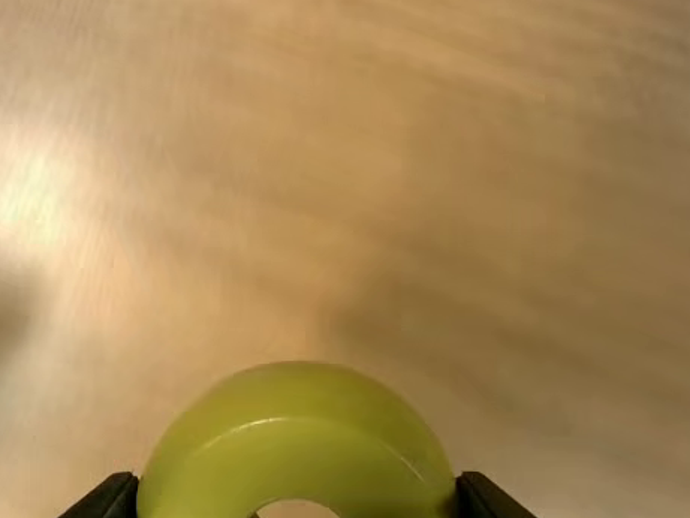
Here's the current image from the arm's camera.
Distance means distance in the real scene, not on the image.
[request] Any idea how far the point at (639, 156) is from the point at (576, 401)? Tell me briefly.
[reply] Around 64 mm.
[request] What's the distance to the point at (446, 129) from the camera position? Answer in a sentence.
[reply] Its depth is about 142 mm.
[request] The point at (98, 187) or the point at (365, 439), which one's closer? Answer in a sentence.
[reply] The point at (365, 439) is nearer.
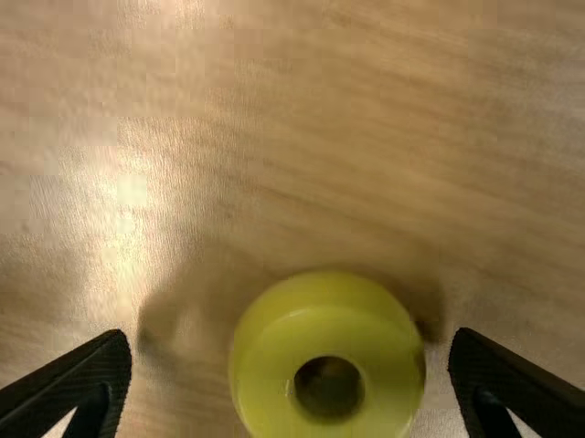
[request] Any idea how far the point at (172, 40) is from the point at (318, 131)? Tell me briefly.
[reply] Around 43 mm.
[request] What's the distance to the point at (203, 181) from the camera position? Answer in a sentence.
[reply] Its depth is about 94 mm.
